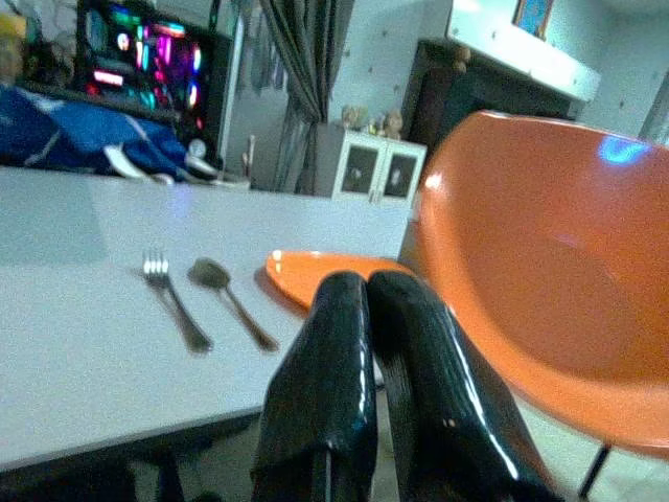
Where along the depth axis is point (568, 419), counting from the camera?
165 millimeters

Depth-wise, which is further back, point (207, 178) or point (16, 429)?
point (207, 178)

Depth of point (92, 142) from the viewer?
816 millimeters

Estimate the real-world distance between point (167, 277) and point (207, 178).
624 millimeters

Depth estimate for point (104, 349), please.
303 millimeters

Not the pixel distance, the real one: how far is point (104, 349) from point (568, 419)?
293 millimeters

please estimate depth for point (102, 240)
482 millimeters

